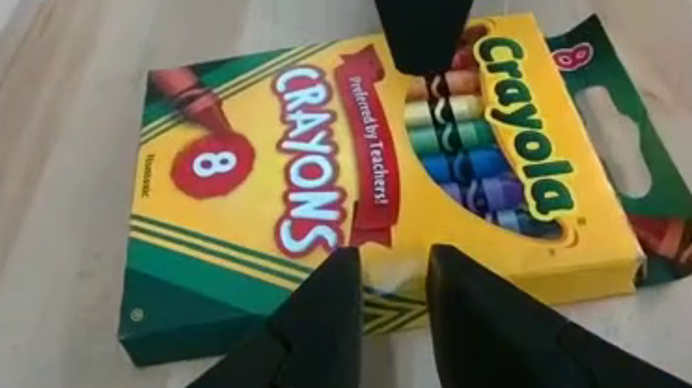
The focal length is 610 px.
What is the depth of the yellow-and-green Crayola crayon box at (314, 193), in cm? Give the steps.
Physical span ≈ 9.6 cm
Edge pixels: (130, 222), (591, 151)
Span in pixels = √((591 − 130)² + (222 − 151)²) = 466 px
Distance = focal length × physical span ÷ span in pixels = 610 × 9.6 ÷ 466 = 12.6 cm
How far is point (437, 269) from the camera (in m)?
0.099
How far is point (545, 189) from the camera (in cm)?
11.9
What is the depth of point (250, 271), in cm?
11.7
